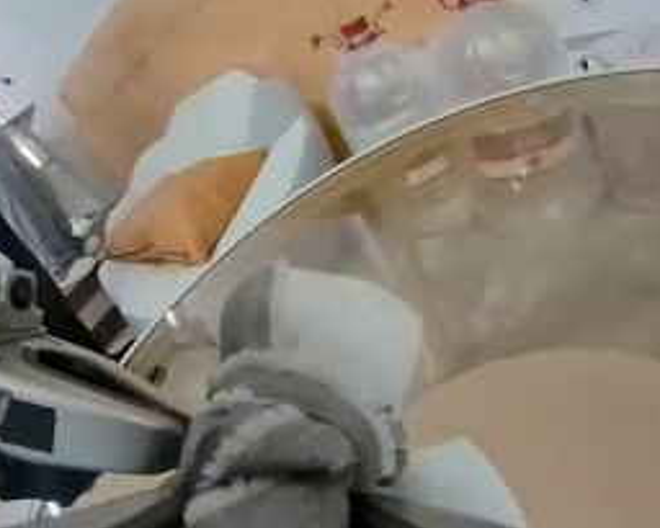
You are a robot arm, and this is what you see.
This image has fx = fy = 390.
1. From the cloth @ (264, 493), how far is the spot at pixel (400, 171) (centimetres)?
approx. 33.3 centimeters
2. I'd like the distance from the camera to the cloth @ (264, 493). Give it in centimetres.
approx. 8.3 centimeters
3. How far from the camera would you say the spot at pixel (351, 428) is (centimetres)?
approx. 10.2 centimeters
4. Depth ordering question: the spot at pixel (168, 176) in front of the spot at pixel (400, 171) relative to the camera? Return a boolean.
false
